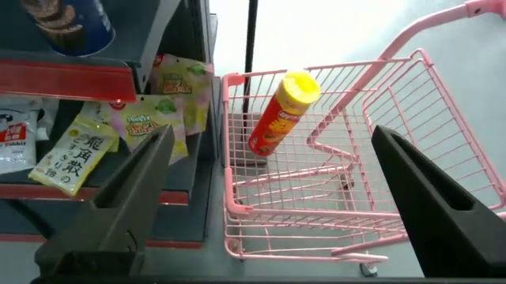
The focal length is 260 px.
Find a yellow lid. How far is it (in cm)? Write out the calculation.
Pixel: (301, 86)
Opposite edges: (293, 72), (310, 103)
Span in the image = √((310 − 293)² + (103 − 72)²) = 35 px
True span ≈ 6.0 cm
Depth = focal length × true span ÷ span in the image = 260 × 6.0 ÷ 35 = 44.6 cm
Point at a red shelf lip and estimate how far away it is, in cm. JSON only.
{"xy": [57, 80], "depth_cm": 26.7}
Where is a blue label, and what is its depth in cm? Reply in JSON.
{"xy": [73, 23], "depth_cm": 23.0}
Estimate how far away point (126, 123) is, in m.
0.547
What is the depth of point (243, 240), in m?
1.039
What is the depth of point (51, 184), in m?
0.594
